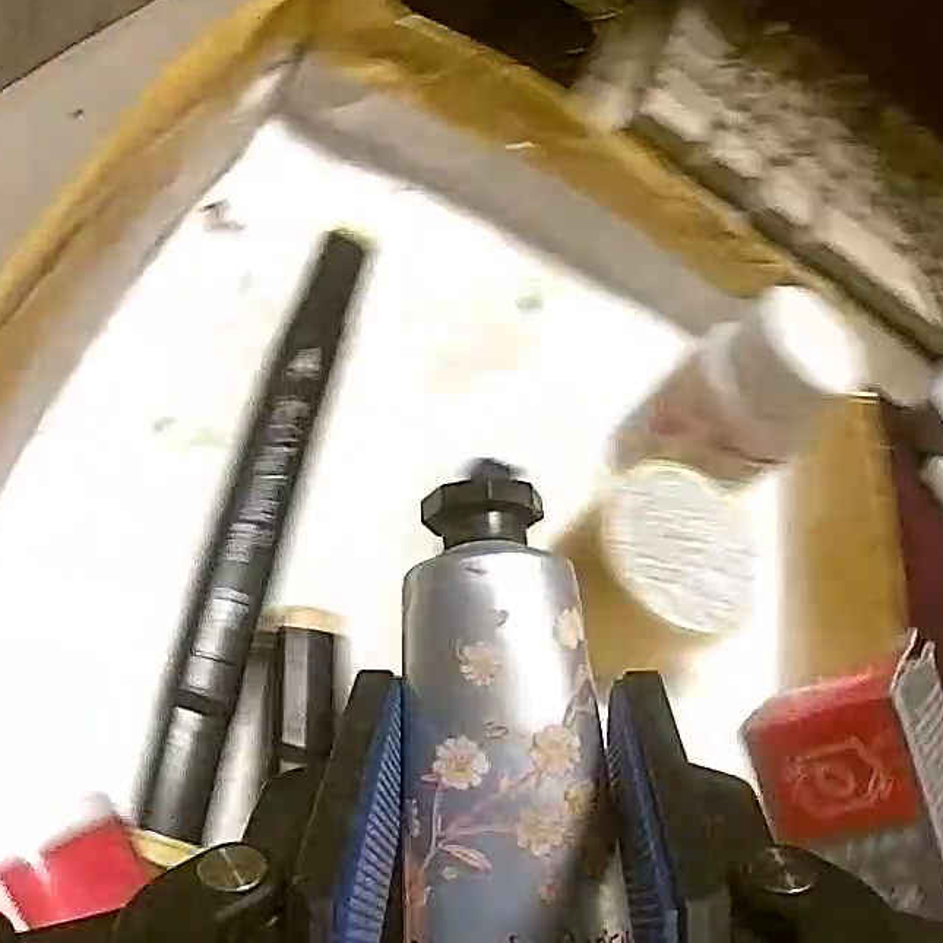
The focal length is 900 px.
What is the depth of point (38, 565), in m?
0.147
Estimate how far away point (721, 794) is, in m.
0.098
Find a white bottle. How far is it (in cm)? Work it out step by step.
Pixel: (750, 388)
Edge pixels: (690, 353), (789, 457)
Apparent size = sqrt((789 - 690)**2 + (457 - 353)**2) = 144 px
Actual size ~ 3.3 cm
Distance from the camera = focal length * actual size / apparent size = 900 * 3.3 / 144 = 20.6 cm
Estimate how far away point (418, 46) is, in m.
0.216
